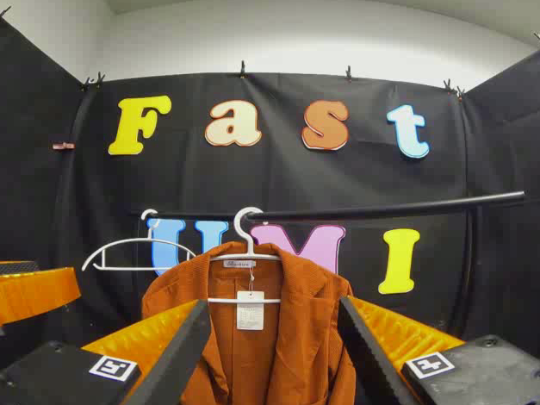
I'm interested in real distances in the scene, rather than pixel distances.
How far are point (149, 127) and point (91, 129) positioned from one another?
1.048ft

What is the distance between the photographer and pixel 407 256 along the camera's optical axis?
952 mm

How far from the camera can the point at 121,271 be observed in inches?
38.13

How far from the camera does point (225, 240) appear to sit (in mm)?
985

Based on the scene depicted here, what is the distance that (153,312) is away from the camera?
0.406 meters

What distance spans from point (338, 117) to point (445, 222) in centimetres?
68.6

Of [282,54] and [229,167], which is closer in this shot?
[229,167]

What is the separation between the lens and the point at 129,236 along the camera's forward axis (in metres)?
0.987

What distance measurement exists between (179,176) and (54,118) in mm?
700

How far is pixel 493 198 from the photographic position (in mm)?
259

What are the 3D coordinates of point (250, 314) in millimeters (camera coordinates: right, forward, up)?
(-36, 463, -231)

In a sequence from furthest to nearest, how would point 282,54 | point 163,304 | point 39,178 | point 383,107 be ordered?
point 282,54, point 383,107, point 39,178, point 163,304

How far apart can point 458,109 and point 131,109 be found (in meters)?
1.628

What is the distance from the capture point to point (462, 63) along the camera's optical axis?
164.2cm

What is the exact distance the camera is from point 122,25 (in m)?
1.640

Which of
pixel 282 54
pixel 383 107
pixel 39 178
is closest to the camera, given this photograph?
pixel 39 178

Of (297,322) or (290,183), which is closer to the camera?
(297,322)

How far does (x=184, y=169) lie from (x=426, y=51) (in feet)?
6.934

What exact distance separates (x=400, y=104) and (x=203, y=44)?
1395mm

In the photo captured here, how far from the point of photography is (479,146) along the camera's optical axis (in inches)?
38.77

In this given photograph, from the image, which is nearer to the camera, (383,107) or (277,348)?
(277,348)

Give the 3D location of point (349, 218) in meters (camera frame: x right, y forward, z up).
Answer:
(0.109, 0.369, -0.026)

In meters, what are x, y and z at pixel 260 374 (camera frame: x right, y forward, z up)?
(-0.018, 0.436, -0.382)
